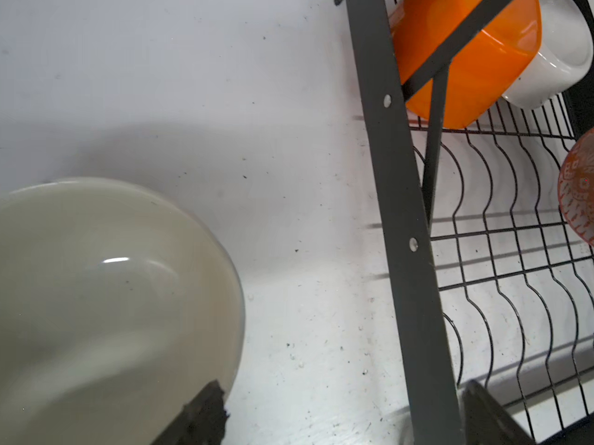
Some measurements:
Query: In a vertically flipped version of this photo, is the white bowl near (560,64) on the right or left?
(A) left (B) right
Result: B
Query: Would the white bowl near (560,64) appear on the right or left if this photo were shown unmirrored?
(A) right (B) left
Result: A
